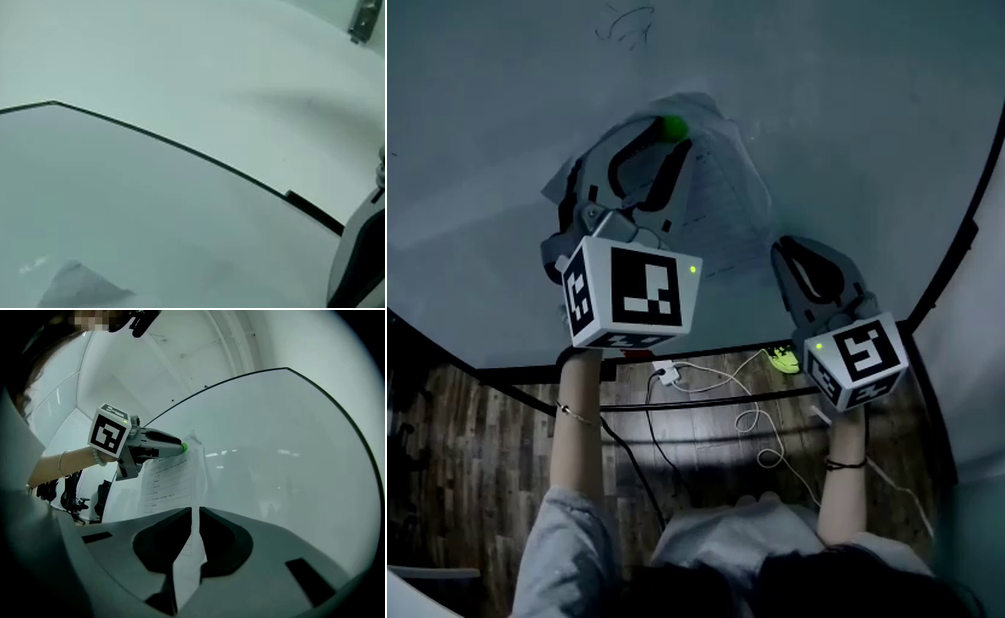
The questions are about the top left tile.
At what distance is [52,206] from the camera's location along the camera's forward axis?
6.41 inches

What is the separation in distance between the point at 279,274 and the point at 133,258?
0.537ft

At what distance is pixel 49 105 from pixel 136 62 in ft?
1.879

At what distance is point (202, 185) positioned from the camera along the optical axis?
13.71 inches

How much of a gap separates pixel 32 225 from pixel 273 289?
225 millimetres

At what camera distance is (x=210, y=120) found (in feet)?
3.177

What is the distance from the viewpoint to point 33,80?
3.353 ft

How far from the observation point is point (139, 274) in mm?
140

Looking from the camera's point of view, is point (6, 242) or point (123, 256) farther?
point (123, 256)

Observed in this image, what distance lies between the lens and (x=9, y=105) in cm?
105.1

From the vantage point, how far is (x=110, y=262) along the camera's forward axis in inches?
5.38

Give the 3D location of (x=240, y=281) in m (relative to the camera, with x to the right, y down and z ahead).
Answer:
(0.050, 0.105, 0.187)

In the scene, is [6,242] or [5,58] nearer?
[6,242]

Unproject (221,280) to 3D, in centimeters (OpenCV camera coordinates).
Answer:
(3.1, 10.0, 17.7)

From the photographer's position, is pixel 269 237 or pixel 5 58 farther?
pixel 5 58

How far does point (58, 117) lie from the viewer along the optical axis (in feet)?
1.331

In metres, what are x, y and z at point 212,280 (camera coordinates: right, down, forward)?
(0.023, 0.098, 0.172)

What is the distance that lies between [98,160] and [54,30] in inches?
42.46

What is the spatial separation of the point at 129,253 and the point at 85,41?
3.622ft

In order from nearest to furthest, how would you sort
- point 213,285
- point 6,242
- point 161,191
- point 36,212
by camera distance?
point 6,242 < point 36,212 < point 213,285 < point 161,191

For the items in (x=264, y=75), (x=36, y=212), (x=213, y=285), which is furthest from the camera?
(x=264, y=75)

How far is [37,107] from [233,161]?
0.746 metres

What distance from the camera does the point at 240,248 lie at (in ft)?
0.783
